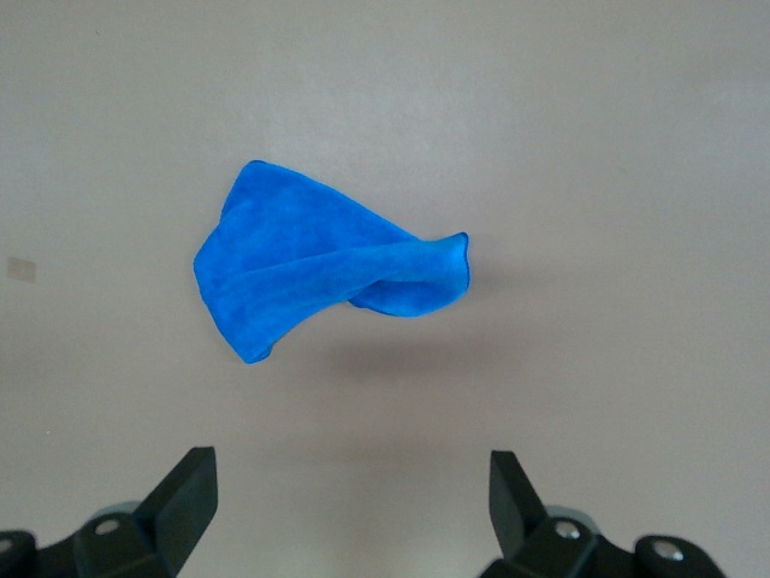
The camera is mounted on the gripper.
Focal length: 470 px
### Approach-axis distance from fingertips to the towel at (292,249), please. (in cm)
35.2 cm or so.

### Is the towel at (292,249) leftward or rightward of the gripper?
Left!

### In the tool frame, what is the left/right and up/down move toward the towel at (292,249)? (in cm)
The gripper should go 8.9 cm to the left and 6.4 cm up.

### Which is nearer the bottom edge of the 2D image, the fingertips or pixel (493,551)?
Pixel (493,551) is closer to the bottom edge than the fingertips.

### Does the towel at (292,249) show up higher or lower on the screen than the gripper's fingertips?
The towel at (292,249) is higher in the 2D image.

